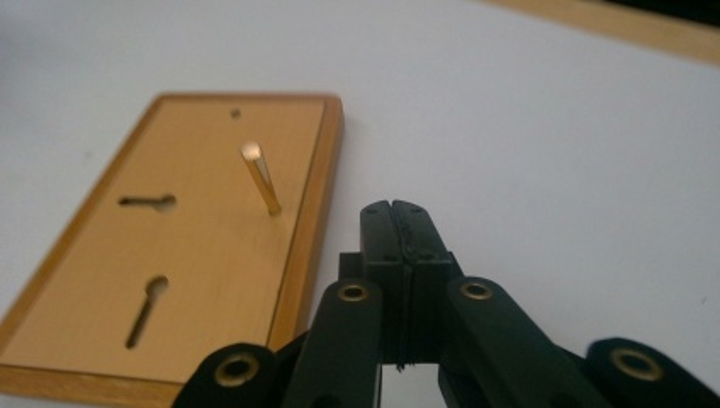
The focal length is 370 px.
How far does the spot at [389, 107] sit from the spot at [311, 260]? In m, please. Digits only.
0.120
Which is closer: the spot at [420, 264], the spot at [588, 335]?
spot at [420, 264]
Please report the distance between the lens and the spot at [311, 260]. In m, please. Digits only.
0.160
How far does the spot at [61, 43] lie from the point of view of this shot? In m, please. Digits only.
0.307
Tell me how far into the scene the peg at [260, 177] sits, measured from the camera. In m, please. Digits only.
0.151
